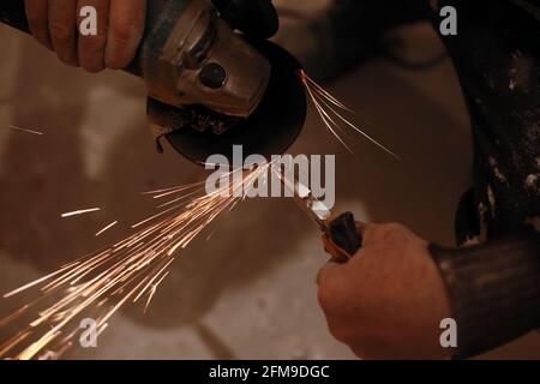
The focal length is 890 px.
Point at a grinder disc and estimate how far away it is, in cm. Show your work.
Location: (262, 121)
Endpoints: (196, 162), (301, 83)
Size in the image = √((301 - 196)² + (162 - 83)²) = 131 px
True size ≈ 10.3 cm
Distance = focal length · true size / size in the image = 890 · 10.3 / 131 = 70.0 cm
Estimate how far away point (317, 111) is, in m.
0.843
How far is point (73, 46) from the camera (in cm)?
62.9
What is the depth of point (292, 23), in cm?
87.8
